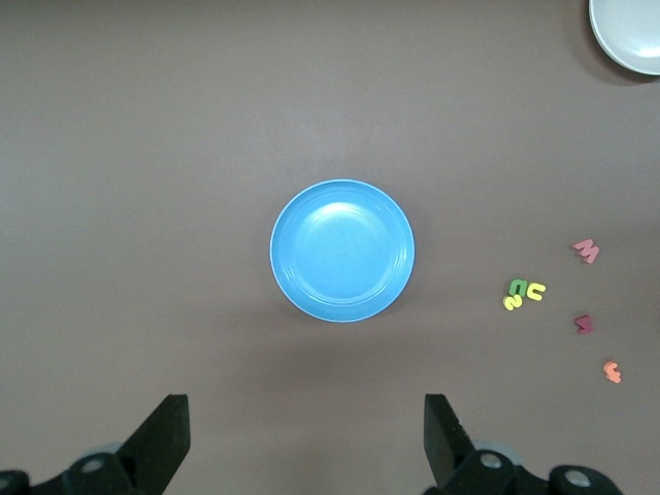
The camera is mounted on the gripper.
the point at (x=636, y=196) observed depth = 57 centimeters
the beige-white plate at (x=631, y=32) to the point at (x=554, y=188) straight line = 23 centimeters
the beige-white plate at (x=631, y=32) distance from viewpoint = 54 centimeters
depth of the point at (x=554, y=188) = 57 centimeters
